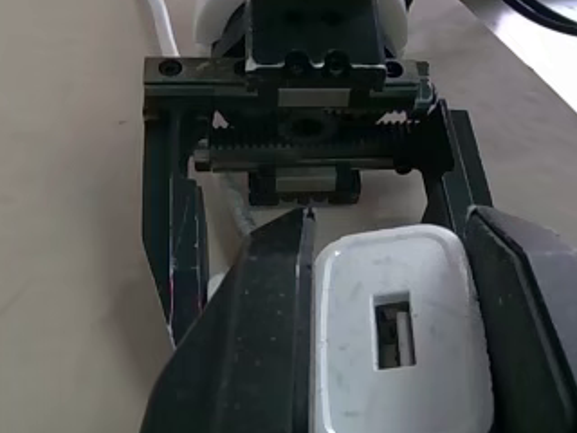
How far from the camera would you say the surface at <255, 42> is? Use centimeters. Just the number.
17.0
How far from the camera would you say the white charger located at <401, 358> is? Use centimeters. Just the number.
8.4
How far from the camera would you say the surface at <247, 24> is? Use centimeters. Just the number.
17.5
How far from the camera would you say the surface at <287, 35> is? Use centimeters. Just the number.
17.2
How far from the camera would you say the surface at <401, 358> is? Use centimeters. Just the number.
8.4
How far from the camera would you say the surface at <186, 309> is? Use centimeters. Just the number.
16.2
